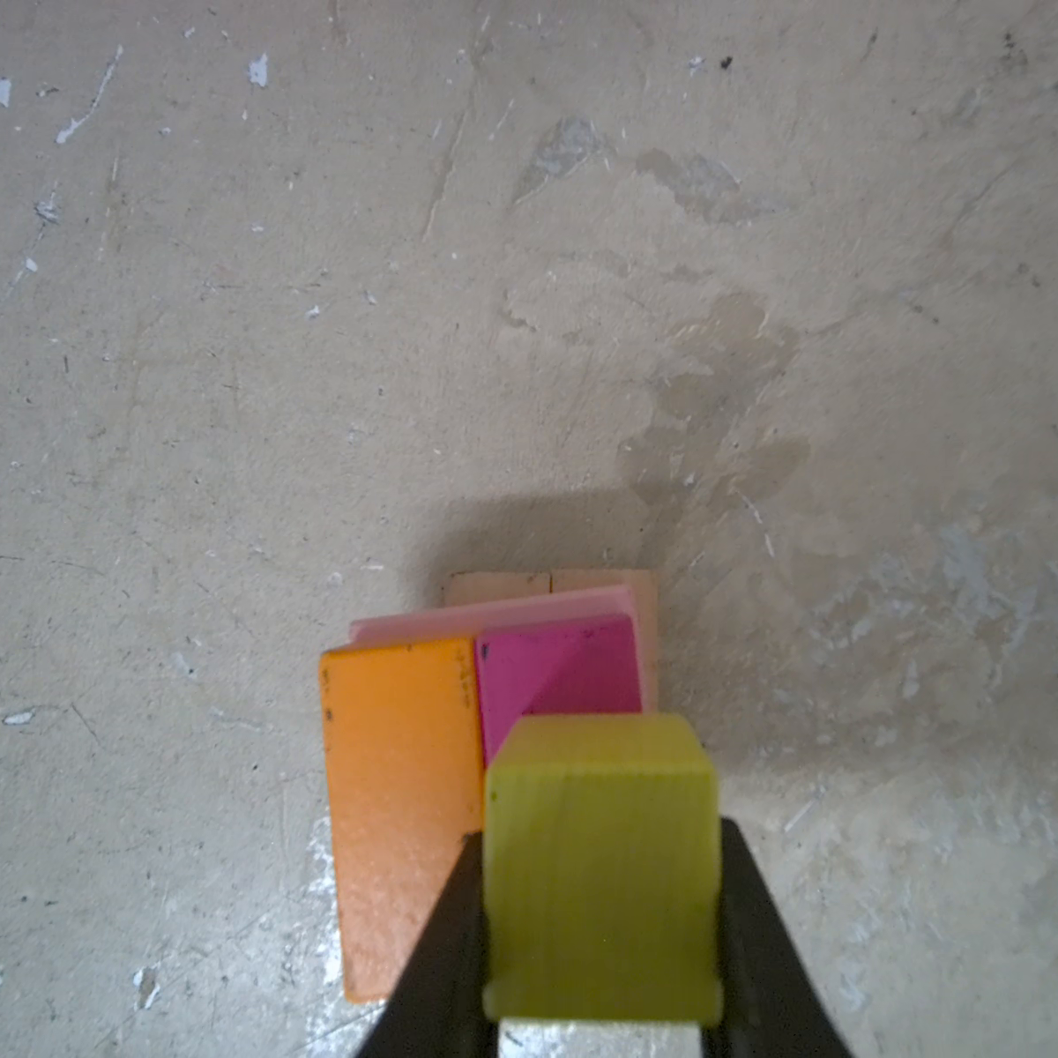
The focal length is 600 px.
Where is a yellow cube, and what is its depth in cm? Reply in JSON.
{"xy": [600, 868], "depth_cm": 7.4}
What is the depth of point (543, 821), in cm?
7.4
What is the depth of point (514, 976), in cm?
6.6
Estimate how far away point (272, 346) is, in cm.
15.8
